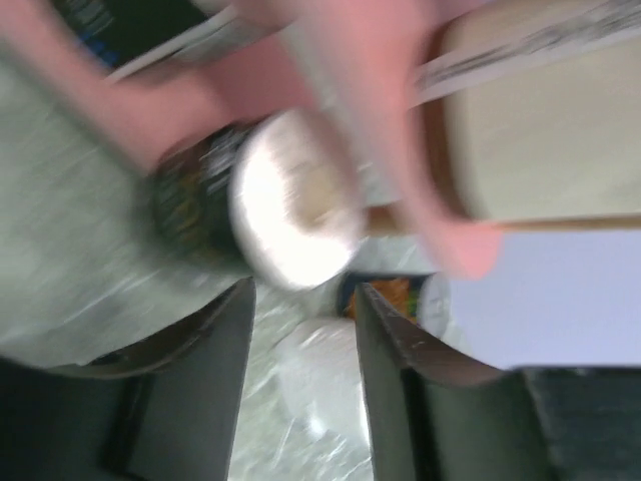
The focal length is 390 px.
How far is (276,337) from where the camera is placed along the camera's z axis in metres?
0.384

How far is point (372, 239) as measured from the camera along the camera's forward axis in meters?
0.533

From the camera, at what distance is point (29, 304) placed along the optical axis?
223 mm

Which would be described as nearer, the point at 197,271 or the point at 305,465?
the point at 197,271

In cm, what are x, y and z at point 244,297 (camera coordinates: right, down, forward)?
(-2.5, 1.9, 13.4)

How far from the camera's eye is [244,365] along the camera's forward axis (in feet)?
0.445

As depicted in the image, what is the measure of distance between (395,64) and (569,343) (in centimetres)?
71.9

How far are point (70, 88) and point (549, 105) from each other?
0.240m

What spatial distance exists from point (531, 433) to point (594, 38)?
154mm

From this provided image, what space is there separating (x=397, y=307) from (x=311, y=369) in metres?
0.112

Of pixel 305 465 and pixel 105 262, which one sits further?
pixel 305 465

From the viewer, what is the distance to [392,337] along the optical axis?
0.091m

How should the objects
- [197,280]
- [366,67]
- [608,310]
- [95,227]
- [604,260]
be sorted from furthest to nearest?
[608,310]
[604,260]
[197,280]
[95,227]
[366,67]

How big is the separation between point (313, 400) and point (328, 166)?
0.225 metres

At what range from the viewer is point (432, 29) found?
0.188m

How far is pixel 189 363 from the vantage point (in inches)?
3.15

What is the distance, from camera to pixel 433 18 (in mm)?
191

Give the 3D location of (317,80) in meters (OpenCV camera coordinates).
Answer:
(-0.001, -0.183, 0.441)

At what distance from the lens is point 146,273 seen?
27.9 centimetres

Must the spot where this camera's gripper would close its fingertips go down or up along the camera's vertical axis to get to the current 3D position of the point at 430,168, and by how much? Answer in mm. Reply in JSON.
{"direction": "up", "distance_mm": 52}

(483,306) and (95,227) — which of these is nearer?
(95,227)

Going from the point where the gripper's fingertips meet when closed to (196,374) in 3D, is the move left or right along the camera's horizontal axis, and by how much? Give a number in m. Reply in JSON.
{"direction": "left", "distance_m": 0.021}

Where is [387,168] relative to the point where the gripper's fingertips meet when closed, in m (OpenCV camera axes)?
(0.036, -0.051, 0.026)

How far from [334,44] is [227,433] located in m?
0.131

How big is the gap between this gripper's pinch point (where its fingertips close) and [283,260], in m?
0.058

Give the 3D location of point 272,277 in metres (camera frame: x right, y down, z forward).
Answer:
(-0.024, 0.018, 0.207)

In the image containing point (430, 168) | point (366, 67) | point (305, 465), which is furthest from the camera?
point (305, 465)
